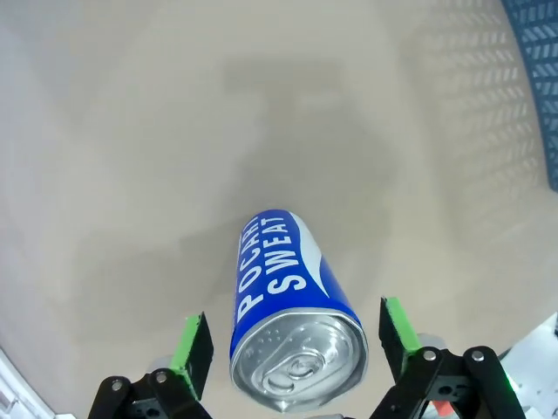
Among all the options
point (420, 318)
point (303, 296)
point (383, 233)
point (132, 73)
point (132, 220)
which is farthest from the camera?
point (420, 318)

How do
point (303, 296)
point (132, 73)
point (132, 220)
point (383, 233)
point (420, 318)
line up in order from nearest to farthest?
point (303, 296), point (132, 73), point (132, 220), point (383, 233), point (420, 318)

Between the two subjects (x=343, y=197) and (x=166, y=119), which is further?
(x=343, y=197)

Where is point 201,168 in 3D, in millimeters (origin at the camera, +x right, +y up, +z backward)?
(-57, 39, -208)

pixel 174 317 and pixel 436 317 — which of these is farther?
pixel 436 317

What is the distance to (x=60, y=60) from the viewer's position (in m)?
0.169

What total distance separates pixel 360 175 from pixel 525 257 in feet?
0.718

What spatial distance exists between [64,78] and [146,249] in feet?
0.481

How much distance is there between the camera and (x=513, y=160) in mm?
234

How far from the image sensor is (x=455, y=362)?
0.091 m

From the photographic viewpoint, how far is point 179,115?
0.196 meters

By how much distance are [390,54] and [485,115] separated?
0.100 metres

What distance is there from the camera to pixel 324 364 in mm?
109

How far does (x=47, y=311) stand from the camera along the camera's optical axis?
0.740ft

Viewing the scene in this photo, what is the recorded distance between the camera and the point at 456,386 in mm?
86

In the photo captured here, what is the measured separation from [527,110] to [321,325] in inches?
11.18

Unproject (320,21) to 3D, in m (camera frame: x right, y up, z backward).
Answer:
(0.024, 0.141, -0.186)

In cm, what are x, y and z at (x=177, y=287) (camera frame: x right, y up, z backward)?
(-8.4, -4.8, -23.2)

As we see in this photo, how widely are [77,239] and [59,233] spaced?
18mm

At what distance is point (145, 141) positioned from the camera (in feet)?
0.649

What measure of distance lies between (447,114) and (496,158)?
0.067m

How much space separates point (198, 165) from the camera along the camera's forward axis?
0.207m
